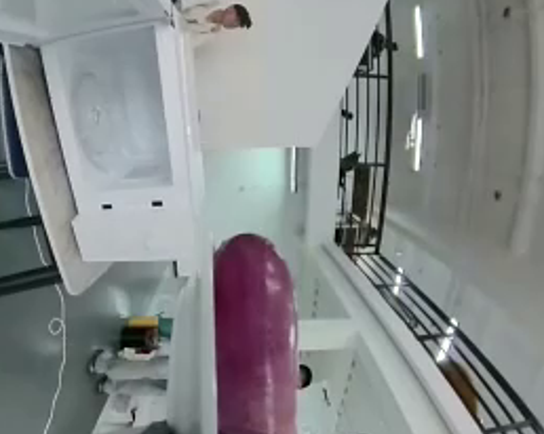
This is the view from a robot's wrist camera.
measured depth of the spot at pixel (9,287) ... 0.54 meters
the spot at pixel (123,224) depth ... 0.57 meters
depth at the eggplant seen at (251,329) ... 0.12 meters
depth at the spot at pixel (129,17) ... 0.42 meters
the spot at pixel (338,352)/the spot at pixel (188,222) closer to camera ... the spot at pixel (188,222)
depth at the spot at pixel (68,70) ... 0.47 meters
the spot at pixel (112,211) camera range ... 0.56 meters
